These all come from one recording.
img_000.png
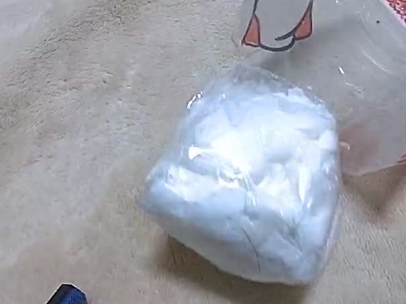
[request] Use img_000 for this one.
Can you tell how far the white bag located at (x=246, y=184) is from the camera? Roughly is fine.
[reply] Approx. 0.09m
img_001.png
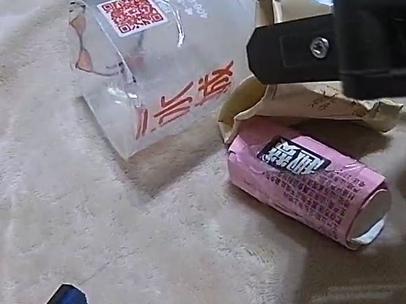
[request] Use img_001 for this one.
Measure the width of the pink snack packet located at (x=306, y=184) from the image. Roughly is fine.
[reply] Approx. 0.03m
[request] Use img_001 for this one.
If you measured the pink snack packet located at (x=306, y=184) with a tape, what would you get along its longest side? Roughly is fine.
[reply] Approx. 0.07m
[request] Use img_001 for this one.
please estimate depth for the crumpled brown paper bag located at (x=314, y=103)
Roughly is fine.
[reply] Approx. 0.16m
